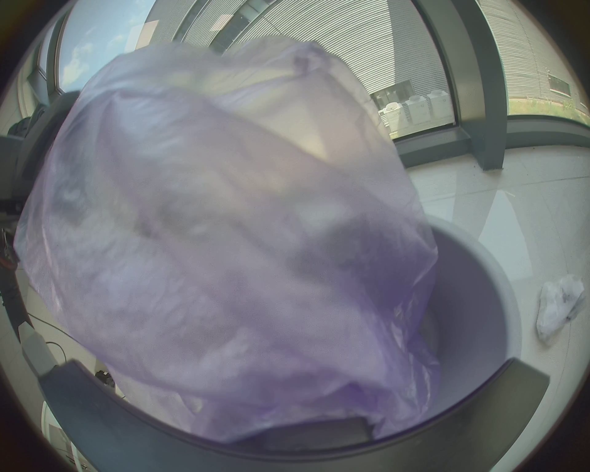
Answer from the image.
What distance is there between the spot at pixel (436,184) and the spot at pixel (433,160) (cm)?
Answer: I get 9.3 cm.
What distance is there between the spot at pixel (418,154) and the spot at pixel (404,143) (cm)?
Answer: I get 5.8 cm.
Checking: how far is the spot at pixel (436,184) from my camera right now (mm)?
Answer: It's roughly 312 mm from the lens.
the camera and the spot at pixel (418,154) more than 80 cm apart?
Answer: No
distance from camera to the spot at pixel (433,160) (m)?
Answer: It's 0.335 m away.
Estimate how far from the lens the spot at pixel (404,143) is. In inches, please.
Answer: Maybe 14.8 in.
